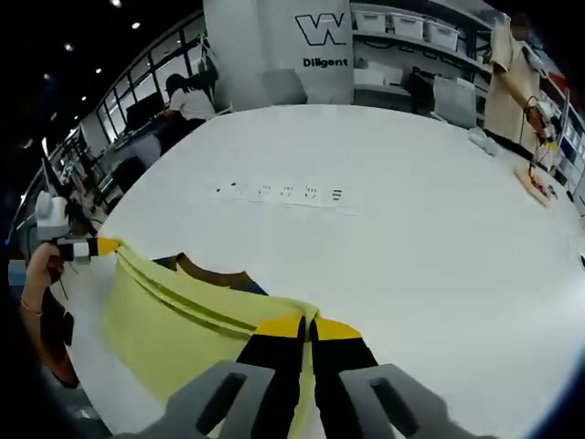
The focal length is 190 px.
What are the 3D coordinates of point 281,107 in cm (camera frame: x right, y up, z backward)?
(-9.2, 52.5, -70.9)

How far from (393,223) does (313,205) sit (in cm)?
12.4

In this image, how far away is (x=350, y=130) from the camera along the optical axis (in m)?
0.47

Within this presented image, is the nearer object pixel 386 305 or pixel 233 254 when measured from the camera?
pixel 386 305

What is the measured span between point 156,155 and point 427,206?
224.3 centimetres

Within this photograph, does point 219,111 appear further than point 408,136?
Yes

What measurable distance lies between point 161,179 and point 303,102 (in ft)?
5.43

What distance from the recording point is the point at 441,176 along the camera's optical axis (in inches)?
12.51

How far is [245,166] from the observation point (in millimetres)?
395

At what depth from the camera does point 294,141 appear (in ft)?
1.48

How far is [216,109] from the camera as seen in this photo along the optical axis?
156.2 centimetres

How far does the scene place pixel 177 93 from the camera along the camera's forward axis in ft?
3.71

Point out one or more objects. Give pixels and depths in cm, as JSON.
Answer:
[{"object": "garment", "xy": [175, 320], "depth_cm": 17.8}, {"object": "table", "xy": [411, 238], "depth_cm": 23.5}]

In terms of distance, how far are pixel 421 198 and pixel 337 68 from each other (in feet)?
7.34

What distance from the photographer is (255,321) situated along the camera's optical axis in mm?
156

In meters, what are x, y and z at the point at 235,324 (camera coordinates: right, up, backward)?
(-0.067, -0.093, -0.165)

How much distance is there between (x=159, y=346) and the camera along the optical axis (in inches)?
6.09

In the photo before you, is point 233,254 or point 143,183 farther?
point 143,183
